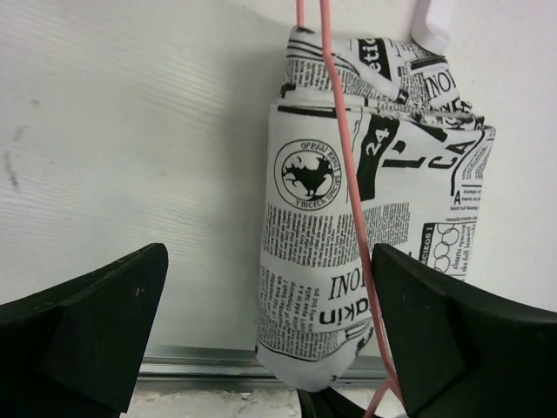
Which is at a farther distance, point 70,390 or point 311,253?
point 311,253

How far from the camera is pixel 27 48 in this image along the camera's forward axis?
0.217 meters

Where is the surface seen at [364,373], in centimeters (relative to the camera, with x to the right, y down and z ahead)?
(10.0, 19.1, 40.5)

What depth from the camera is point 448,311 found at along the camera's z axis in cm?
8.1

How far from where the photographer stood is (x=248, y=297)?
0.320 m

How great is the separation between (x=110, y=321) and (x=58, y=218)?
0.598 feet

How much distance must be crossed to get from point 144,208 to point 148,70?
103mm

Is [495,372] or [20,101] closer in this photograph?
[495,372]

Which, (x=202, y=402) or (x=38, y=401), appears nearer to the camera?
(x=38, y=401)

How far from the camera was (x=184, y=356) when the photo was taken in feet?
1.011

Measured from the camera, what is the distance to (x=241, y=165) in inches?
11.44

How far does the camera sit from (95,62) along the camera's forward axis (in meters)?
0.233

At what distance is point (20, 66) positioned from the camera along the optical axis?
218 mm

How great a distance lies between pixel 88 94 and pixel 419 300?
248mm

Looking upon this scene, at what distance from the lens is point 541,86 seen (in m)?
0.426

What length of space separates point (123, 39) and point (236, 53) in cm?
8.3

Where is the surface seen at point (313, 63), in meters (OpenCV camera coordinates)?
(0.021, -0.096, 0.216)

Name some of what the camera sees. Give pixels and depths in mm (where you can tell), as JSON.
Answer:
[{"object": "thin pink hanger", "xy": [351, 177]}, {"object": "trousers", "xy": [317, 244], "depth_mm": 230}]
